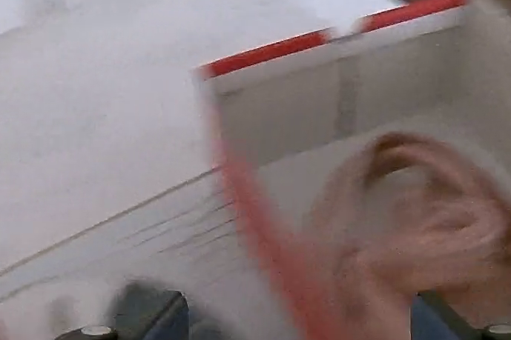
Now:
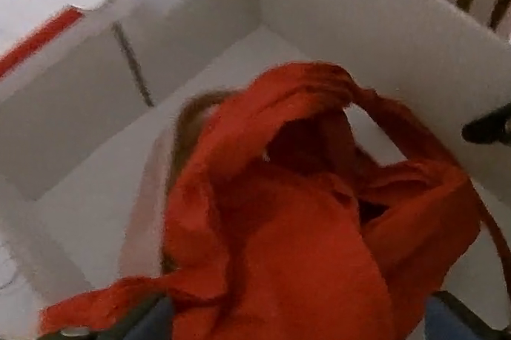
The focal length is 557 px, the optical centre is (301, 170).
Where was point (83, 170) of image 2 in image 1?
[276, 170]
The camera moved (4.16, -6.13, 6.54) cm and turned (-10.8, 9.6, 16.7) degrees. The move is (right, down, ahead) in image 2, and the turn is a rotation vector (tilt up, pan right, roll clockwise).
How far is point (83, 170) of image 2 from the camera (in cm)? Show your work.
In image 1: (276, 170)
Lens distortion: too large to triangulate
Estimated depth ≈ 33.5 cm
